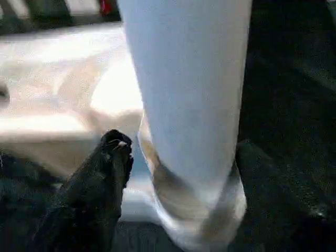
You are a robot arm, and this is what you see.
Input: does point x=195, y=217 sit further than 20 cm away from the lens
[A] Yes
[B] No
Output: B
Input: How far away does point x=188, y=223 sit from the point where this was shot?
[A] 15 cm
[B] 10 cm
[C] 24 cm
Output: B
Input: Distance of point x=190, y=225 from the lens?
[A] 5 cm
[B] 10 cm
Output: B
